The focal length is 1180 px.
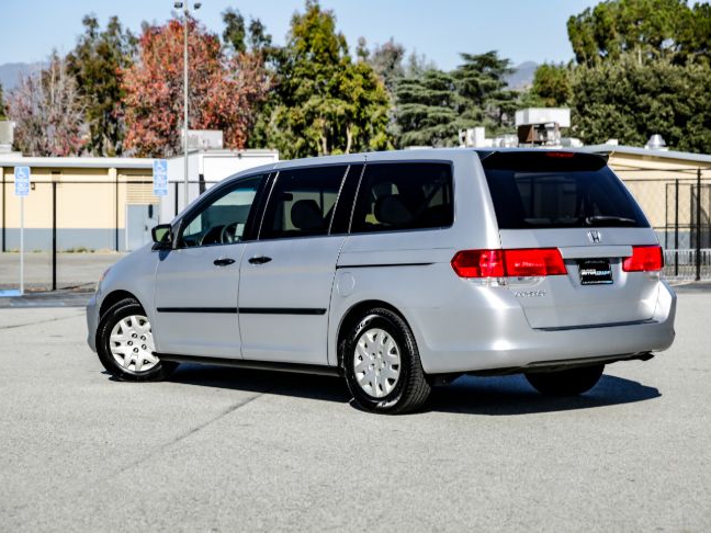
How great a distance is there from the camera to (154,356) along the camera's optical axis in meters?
10.1

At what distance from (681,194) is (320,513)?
34.1 meters

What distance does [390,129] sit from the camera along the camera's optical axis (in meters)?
73.1

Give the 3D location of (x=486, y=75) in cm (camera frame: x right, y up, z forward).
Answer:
(803, 1172, 7198)

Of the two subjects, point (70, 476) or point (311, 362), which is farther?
point (311, 362)

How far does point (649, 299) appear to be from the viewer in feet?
27.2

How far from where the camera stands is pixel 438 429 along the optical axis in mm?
7678

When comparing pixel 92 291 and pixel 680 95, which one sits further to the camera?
pixel 680 95

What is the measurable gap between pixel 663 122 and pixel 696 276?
3827 cm

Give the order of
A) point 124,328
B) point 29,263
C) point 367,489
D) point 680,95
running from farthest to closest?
point 680,95
point 29,263
point 124,328
point 367,489

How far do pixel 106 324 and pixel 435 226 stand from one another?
3607 mm

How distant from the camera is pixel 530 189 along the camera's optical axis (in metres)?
7.94

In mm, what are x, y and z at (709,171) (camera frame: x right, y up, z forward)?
(11094, 2975, 36844)

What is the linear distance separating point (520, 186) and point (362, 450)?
7.20ft

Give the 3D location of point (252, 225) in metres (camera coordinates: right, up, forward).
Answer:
(-0.81, 0.32, 9.29)

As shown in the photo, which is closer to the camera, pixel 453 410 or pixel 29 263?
pixel 453 410

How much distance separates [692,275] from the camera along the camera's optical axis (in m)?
29.1

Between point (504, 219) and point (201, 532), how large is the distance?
342 centimetres

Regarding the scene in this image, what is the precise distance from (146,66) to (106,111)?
15496 mm

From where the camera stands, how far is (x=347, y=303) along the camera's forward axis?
834 cm

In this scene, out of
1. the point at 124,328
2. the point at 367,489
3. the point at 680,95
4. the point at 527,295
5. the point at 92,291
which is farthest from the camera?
the point at 680,95

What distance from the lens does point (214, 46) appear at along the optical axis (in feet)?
218

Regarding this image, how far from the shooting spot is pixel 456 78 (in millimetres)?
71545
